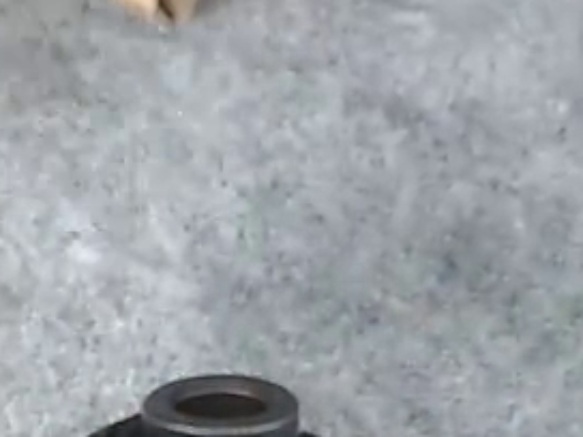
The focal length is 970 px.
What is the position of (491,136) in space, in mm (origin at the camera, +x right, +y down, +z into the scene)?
(30, -12, 149)

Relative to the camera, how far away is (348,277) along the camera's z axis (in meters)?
0.149

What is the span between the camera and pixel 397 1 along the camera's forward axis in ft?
0.477

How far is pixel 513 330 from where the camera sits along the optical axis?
152mm

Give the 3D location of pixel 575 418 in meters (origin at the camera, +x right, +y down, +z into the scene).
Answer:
(0.045, 0.032, 0.155)

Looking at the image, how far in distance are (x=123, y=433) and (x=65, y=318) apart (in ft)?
0.100

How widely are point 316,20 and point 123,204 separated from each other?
0.039 m

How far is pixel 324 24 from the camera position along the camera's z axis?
145mm

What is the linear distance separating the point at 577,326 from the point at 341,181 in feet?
0.144

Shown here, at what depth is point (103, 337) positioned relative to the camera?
0.480ft

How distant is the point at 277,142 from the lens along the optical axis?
146 millimetres

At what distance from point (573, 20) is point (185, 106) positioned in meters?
0.058

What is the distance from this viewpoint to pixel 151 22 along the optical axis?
141mm

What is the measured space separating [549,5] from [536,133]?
0.019 m

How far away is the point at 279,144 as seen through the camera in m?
0.146

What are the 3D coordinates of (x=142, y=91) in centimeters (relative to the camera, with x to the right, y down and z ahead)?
(-2.2, -1.9, 14.3)

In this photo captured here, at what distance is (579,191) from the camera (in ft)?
0.495
